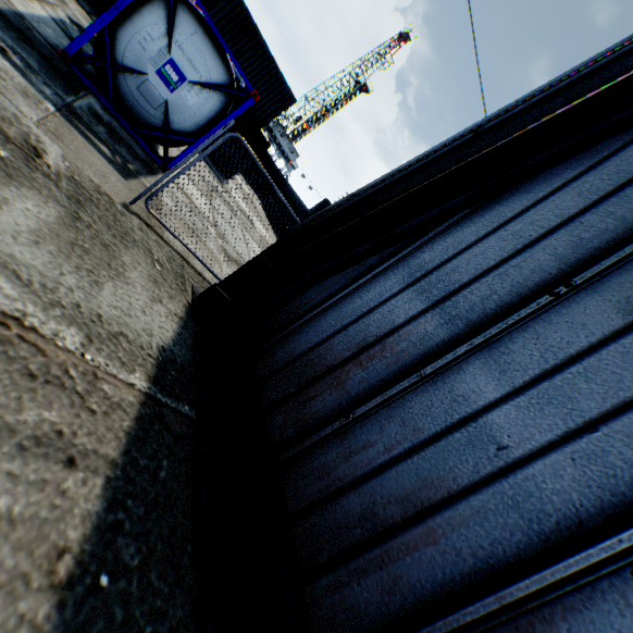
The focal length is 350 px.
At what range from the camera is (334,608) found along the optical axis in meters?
2.06

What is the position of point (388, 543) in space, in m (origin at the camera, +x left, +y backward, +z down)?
(-0.43, -2.12, 1.36)

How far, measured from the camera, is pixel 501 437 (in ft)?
7.11

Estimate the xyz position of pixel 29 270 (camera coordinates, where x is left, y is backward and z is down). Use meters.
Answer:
(2.00, -2.34, -0.32)

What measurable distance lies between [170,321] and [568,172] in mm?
4024

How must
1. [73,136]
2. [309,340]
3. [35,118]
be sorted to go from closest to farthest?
[309,340] → [35,118] → [73,136]

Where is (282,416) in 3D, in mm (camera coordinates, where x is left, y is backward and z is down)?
(311, -3086, 884)

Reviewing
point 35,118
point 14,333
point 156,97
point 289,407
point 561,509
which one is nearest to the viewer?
point 561,509

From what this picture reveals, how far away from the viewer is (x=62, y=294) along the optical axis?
2489mm

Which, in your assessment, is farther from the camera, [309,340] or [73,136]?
[73,136]

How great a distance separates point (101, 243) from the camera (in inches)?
131

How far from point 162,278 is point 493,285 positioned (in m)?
3.46

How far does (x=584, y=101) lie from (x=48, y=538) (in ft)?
17.0

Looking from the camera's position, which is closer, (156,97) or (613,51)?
(613,51)

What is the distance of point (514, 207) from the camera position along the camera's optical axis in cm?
320

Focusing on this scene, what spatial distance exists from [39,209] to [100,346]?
1346 millimetres

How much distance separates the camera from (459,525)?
2009 mm

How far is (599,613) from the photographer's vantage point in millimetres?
1587

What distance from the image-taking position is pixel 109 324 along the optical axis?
275 cm

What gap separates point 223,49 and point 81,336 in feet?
27.6

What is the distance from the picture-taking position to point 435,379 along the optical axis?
102 inches

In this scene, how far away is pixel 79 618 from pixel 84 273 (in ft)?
7.68

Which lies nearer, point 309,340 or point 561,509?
point 561,509
